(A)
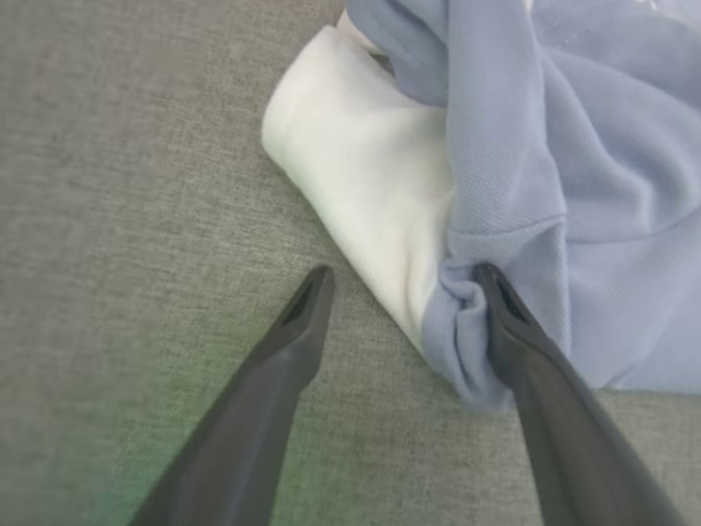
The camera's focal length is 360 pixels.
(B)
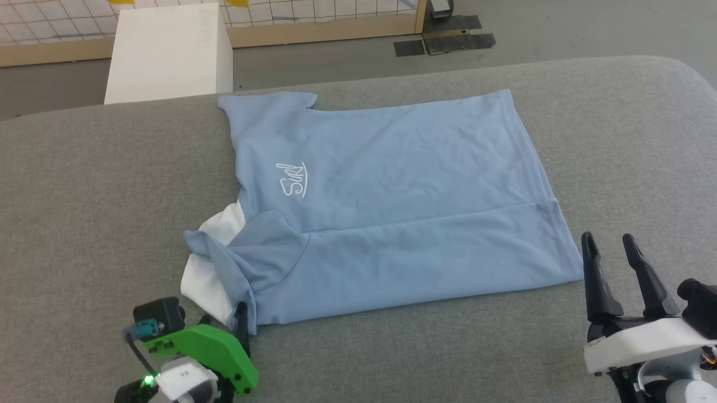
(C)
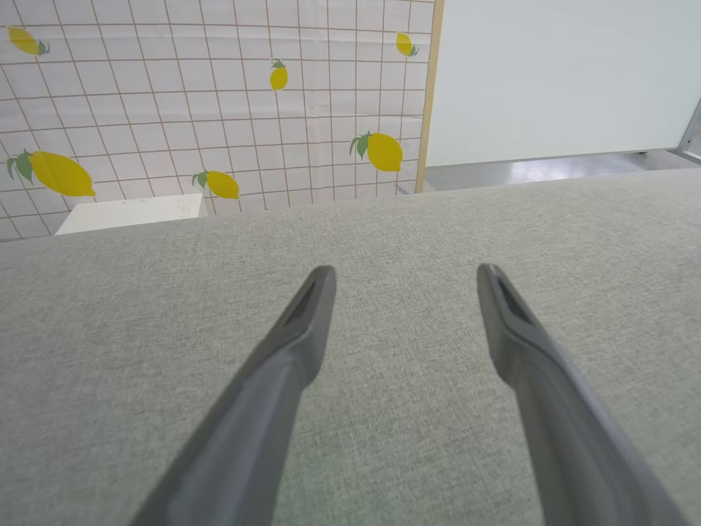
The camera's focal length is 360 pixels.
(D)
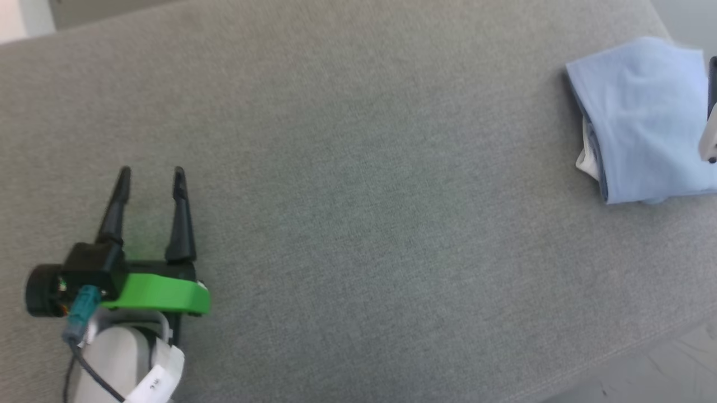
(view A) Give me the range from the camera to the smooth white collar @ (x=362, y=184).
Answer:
Approximately 10.2 cm.
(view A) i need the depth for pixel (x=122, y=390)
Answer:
Approximately 9.1 cm.
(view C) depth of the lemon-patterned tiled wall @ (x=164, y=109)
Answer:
Approximately 63.9 cm.
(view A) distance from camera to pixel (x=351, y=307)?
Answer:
Approximately 10.1 cm.
